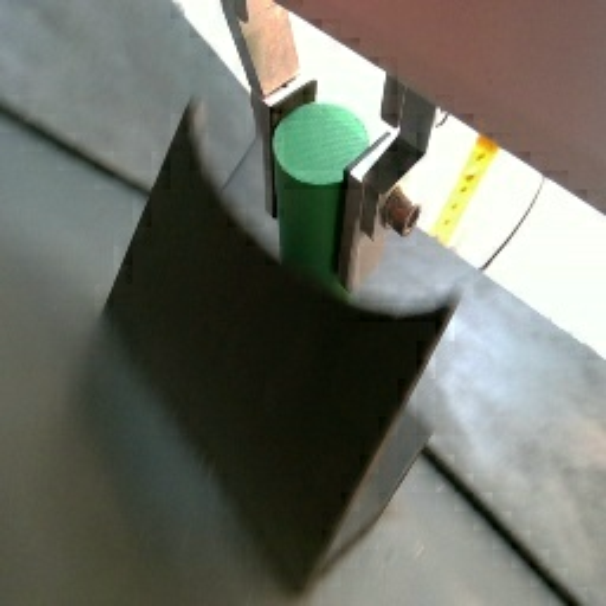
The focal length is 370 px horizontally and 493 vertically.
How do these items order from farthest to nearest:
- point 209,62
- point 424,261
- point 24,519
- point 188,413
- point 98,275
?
point 209,62 > point 424,261 > point 98,275 > point 188,413 > point 24,519

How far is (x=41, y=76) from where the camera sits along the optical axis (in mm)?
299

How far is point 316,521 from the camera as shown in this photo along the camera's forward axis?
104 millimetres

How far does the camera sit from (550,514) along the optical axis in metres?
0.273

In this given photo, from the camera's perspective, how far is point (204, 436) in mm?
126

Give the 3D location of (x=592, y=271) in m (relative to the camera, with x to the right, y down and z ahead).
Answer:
(0.413, -0.036, 0.511)

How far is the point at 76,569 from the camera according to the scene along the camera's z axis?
2.86 inches

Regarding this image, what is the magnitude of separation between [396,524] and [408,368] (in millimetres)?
106

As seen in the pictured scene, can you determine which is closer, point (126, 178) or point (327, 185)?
point (327, 185)

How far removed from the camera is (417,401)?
0.322 m

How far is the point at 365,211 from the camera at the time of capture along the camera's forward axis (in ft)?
0.357

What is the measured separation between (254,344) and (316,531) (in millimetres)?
46

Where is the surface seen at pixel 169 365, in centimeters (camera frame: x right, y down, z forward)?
(-4.7, 1.7, 13.8)

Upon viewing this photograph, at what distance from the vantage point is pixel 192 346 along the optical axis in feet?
0.439

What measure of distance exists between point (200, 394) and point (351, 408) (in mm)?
56

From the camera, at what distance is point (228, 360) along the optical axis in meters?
0.126

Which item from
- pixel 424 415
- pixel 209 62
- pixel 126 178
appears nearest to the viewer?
pixel 424 415

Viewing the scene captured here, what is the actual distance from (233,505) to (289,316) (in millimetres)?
49

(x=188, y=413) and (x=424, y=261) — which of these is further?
(x=424, y=261)

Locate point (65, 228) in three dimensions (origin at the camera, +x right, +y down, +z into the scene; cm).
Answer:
(-12.3, -3.1, 19.6)

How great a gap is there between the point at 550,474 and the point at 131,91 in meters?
0.462

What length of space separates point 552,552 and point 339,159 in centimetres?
27.5
